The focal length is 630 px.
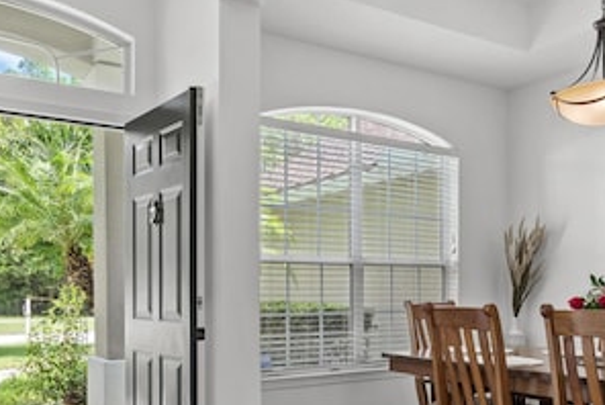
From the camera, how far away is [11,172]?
5.98m

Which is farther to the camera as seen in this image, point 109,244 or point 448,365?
point 109,244

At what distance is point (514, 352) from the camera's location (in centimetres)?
365

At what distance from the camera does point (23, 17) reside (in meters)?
3.39

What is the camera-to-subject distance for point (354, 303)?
461 centimetres

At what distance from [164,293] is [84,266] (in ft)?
11.1

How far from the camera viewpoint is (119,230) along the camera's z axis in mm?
4324

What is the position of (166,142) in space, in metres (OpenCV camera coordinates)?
(-0.71, -0.30, 3.24)

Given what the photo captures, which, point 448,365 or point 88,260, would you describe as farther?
point 88,260

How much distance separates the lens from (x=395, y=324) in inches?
189

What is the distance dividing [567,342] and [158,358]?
1.94 meters

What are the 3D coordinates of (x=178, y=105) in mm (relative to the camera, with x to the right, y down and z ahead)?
(-614, -464, 3112)

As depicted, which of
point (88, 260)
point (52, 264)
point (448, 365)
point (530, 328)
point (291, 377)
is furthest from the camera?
point (52, 264)

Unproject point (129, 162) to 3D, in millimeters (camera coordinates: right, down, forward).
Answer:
(-993, -219, 3567)

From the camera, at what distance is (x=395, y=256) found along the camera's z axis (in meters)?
4.84

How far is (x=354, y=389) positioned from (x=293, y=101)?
6.78ft

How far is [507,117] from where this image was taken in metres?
5.62

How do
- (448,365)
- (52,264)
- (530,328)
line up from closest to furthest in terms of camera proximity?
1. (448,365)
2. (530,328)
3. (52,264)

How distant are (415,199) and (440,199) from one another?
0.91 ft

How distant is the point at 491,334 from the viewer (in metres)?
2.78

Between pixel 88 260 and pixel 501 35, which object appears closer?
pixel 501 35

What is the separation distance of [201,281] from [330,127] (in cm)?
190

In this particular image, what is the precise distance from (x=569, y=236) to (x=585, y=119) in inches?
70.3
